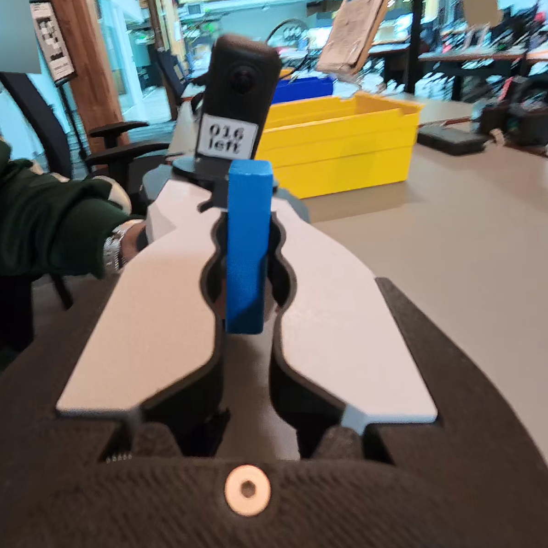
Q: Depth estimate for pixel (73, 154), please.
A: 3564 mm
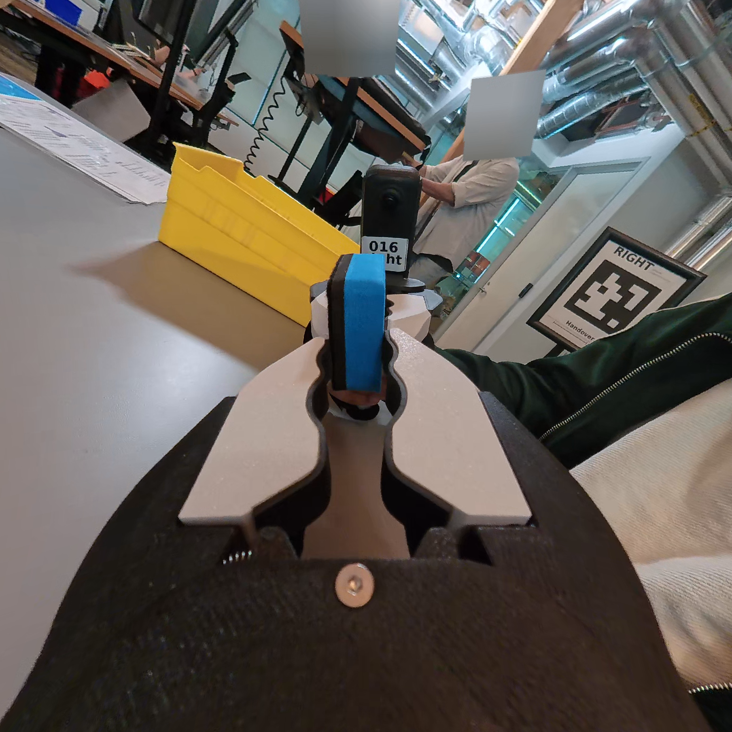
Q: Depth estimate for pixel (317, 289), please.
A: 235 mm
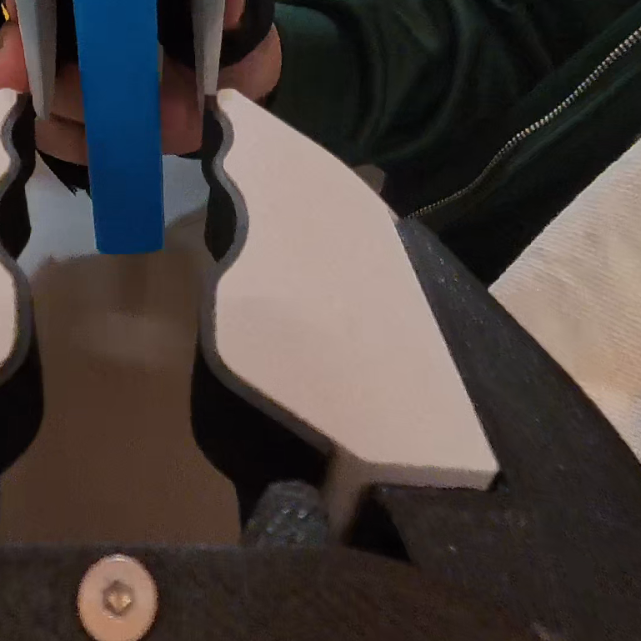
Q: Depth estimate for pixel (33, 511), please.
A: 184 mm
